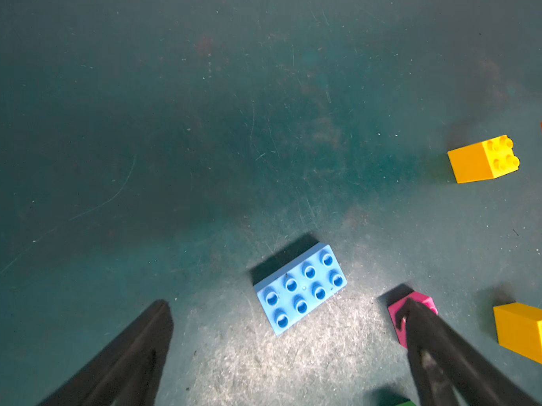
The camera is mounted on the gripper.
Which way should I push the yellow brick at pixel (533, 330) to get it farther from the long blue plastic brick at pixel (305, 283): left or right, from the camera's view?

right

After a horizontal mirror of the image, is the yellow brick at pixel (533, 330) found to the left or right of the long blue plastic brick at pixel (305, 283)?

left

